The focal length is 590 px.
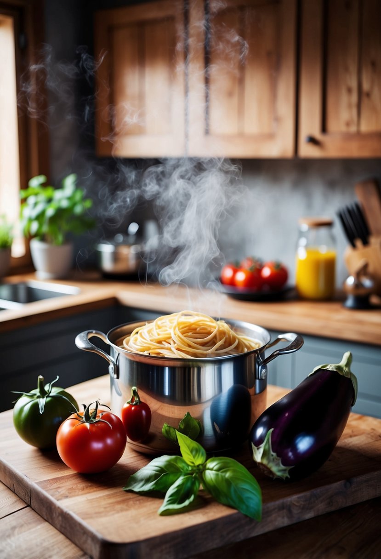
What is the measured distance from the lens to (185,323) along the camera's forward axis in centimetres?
122

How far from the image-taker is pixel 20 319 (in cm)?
226

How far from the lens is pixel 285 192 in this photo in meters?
2.89

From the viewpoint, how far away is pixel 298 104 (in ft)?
7.78

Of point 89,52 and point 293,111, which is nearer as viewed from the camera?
point 293,111

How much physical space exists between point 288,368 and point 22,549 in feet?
5.03

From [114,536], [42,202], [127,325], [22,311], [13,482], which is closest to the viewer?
[114,536]

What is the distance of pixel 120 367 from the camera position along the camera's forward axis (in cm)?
111

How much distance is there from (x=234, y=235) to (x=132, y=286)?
0.63 m

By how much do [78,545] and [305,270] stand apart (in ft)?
6.03

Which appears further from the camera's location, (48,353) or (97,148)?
(97,148)

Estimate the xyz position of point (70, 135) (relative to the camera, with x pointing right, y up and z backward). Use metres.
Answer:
(-0.66, 0.79, -3.22)

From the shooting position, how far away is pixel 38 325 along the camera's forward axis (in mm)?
2363

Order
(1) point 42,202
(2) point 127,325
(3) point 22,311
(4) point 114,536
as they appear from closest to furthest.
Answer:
(4) point 114,536
(2) point 127,325
(3) point 22,311
(1) point 42,202

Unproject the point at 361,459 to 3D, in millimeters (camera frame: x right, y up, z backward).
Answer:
(324, -341, -1109)

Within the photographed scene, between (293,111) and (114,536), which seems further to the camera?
(293,111)

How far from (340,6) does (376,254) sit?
3.16 ft

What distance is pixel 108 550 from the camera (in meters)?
0.83

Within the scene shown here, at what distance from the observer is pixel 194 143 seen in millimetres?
2664

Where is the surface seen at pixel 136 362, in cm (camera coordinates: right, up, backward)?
(-10, -15, -106)

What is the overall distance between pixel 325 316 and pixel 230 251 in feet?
3.13

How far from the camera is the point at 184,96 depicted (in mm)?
2654

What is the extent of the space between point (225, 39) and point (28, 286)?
4.79 ft
